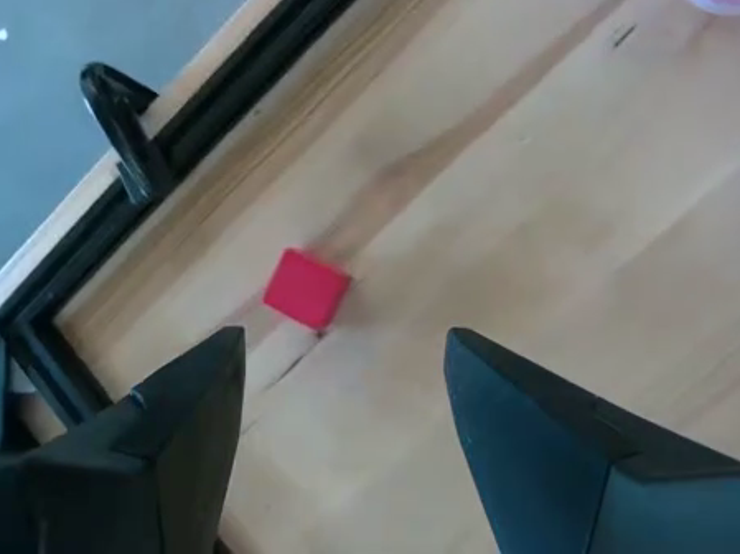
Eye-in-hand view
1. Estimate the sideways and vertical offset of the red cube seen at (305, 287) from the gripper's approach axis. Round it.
1 centimetre left / 4 centimetres down
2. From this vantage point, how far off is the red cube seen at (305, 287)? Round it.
25 centimetres
